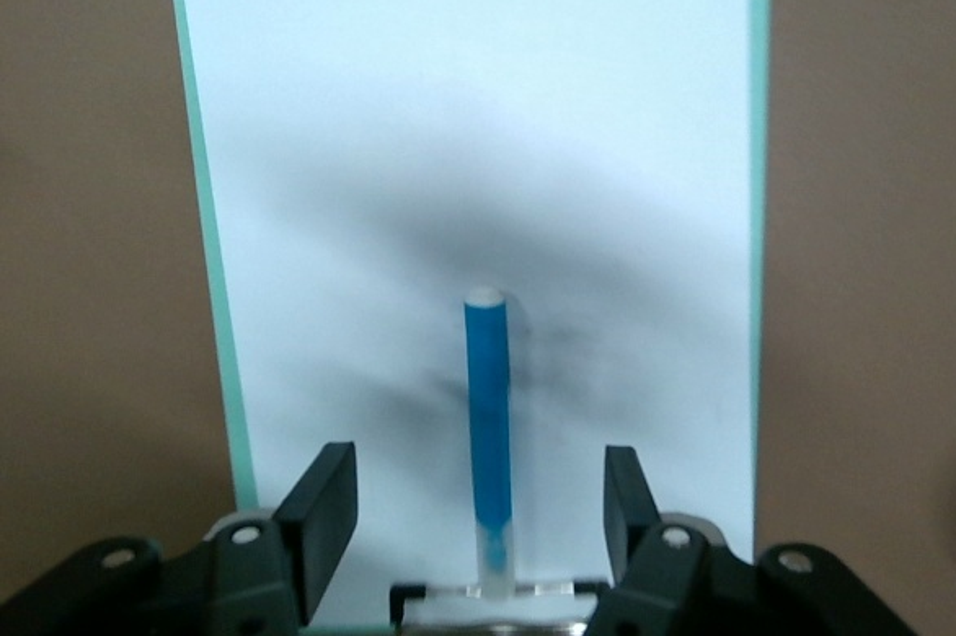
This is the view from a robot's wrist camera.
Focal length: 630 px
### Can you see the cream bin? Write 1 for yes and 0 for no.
0

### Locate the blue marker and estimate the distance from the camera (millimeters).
(x=486, y=421), 249 mm

